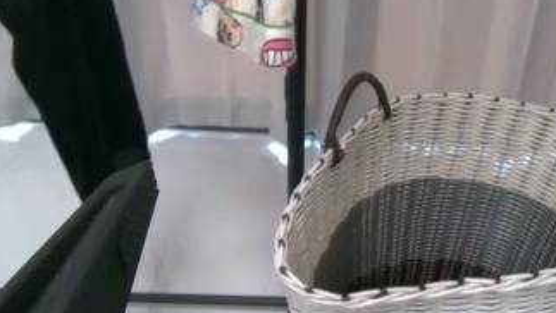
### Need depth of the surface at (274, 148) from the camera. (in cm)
~157.7 cm

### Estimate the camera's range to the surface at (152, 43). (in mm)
~1579 mm

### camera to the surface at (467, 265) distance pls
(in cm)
~92.2 cm

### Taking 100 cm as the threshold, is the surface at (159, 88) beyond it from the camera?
Yes

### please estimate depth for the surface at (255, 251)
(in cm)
~121.2 cm

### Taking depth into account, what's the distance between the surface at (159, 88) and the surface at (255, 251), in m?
~0.653 m

